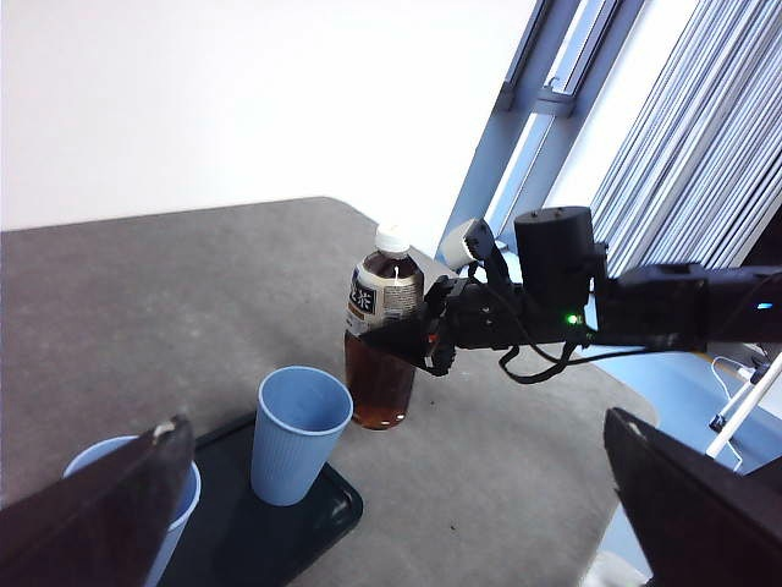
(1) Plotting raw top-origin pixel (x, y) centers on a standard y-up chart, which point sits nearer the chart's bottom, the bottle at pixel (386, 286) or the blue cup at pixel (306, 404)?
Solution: The bottle
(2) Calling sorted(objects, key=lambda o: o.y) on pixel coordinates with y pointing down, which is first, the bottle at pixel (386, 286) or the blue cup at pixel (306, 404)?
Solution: The bottle
